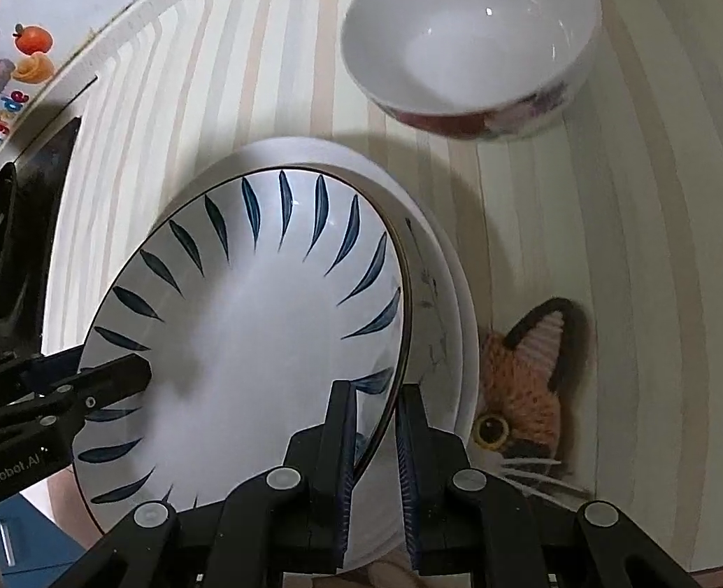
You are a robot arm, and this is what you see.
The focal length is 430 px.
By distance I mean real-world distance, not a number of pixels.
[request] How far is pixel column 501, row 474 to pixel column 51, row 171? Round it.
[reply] 61 cm.
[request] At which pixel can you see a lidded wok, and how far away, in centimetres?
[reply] Not visible.
